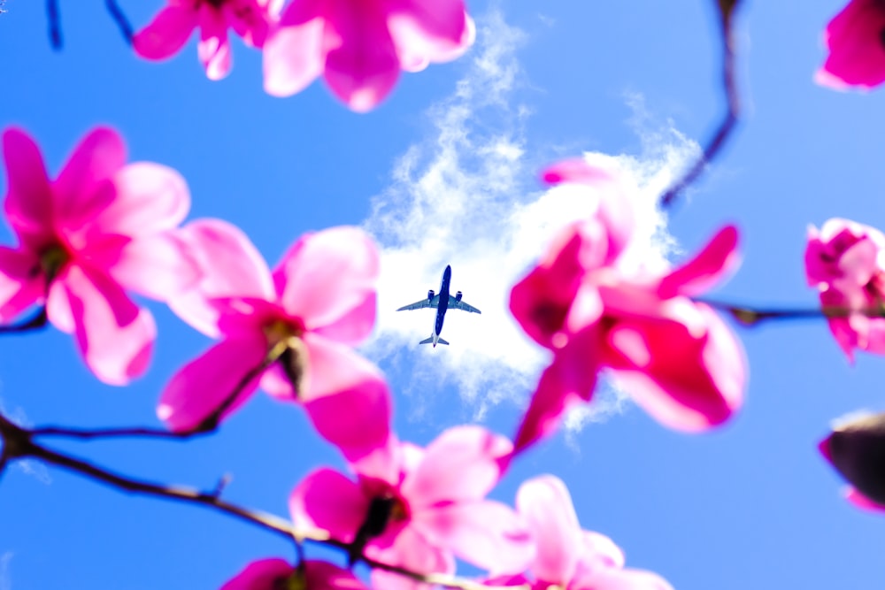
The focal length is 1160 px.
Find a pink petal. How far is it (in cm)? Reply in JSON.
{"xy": [346, 398], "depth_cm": 82.6}
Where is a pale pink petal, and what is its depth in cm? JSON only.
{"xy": [108, 325], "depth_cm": 86.6}
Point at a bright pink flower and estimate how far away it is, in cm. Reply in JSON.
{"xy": [629, 328], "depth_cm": 75.7}
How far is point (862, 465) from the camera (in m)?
0.805
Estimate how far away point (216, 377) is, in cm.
84.5
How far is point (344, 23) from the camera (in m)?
0.953
